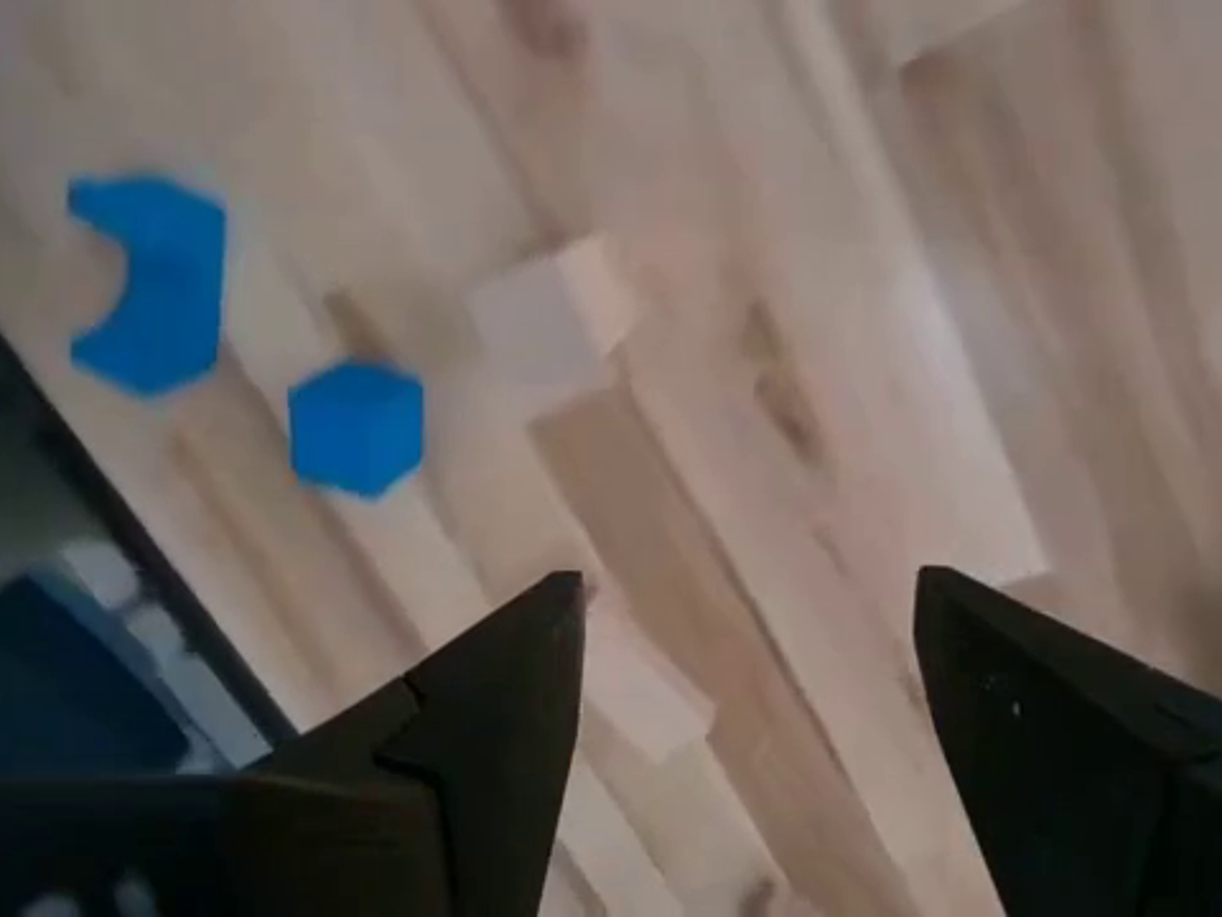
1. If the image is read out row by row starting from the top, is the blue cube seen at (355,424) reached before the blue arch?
No
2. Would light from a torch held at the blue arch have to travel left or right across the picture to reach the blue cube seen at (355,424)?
Right
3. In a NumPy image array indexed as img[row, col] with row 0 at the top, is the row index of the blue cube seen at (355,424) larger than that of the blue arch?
Yes
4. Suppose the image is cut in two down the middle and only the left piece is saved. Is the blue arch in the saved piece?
Yes
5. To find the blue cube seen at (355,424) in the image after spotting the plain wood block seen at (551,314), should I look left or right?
Left
